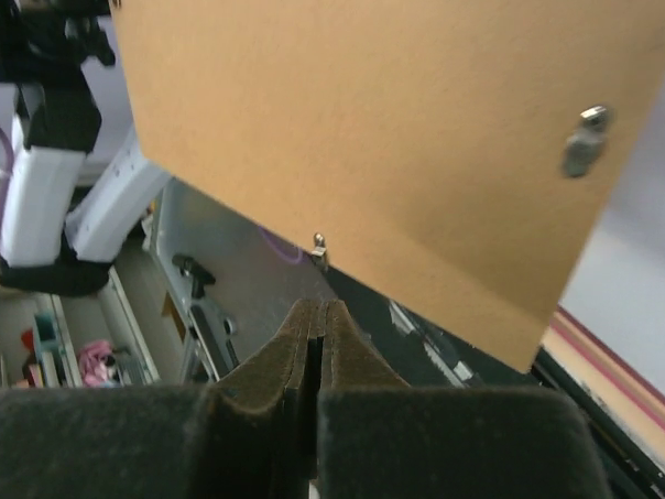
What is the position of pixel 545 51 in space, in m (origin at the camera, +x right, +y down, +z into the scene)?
(0.062, -0.058, 0.123)

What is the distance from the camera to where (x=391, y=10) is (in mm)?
151

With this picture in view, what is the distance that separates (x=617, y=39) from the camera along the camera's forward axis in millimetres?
112

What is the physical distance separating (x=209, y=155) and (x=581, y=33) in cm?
22.0

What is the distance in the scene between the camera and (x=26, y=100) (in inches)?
15.05

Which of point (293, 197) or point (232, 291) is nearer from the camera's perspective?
point (293, 197)

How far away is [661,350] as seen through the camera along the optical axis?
10.24 inches

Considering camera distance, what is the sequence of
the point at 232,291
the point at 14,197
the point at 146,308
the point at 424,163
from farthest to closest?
the point at 146,308, the point at 232,291, the point at 14,197, the point at 424,163

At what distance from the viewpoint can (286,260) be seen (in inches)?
23.12

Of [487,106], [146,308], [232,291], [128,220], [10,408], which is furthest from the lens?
[146,308]

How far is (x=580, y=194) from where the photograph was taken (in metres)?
0.14

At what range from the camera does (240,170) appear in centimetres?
26.0

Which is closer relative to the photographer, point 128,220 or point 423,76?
point 423,76

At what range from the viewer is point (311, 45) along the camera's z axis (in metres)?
0.18

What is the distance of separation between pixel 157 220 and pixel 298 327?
0.98m

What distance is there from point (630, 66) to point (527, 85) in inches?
1.05

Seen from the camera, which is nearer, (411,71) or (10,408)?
(10,408)

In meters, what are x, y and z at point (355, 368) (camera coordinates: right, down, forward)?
(0.004, 0.023, 0.084)

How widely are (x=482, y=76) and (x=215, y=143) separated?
178 millimetres

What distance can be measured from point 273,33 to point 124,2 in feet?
0.44

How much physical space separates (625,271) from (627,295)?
1.6cm

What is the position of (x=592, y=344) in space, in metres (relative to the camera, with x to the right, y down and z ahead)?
(0.179, 0.065, 0.291)

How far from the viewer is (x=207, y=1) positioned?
21.5cm
